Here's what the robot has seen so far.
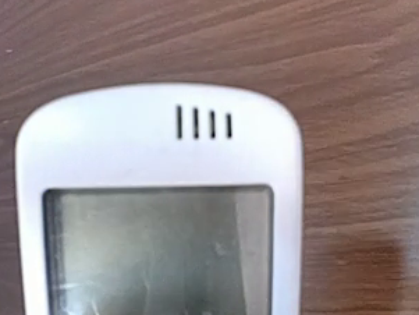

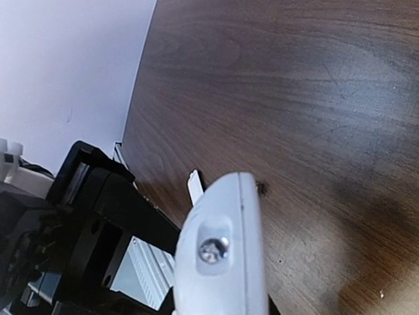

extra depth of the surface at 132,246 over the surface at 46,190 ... 397mm
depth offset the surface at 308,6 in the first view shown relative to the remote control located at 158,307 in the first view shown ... 189mm
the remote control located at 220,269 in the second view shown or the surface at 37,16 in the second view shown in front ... The remote control located at 220,269 in the second view shown
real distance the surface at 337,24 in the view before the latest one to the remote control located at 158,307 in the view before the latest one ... 214mm
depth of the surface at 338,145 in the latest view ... 173mm
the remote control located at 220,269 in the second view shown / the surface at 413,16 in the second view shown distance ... 169mm
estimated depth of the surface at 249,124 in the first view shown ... 68mm
